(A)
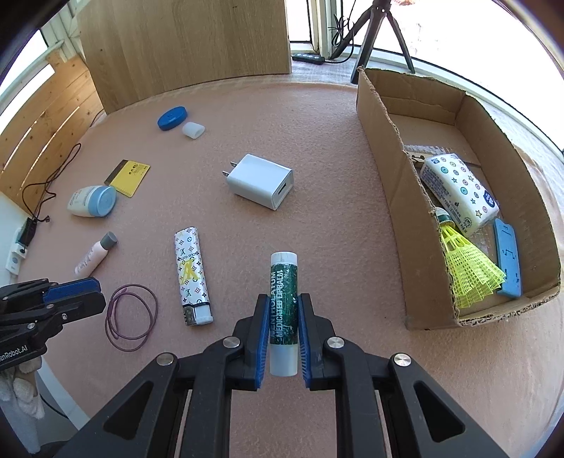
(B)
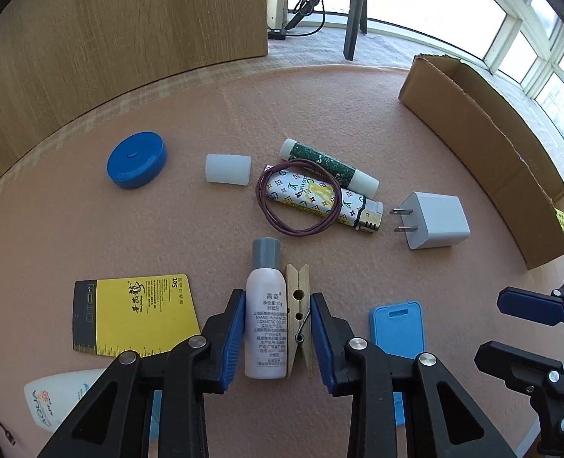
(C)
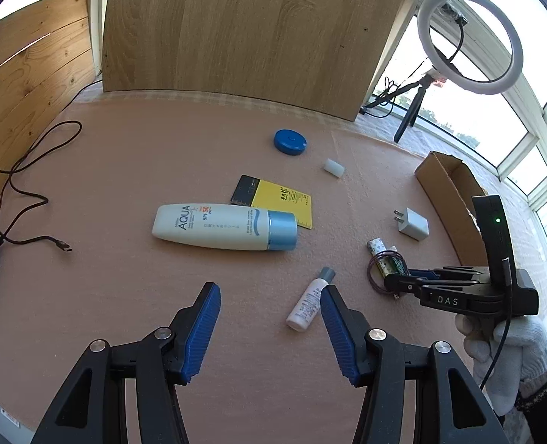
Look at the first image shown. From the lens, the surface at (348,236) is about sixteen centimetres away.
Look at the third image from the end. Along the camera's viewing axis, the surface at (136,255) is eighteen centimetres out.
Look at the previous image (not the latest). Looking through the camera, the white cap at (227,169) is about fifteen centimetres away.
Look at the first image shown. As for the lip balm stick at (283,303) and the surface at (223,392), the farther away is the lip balm stick at (283,303).
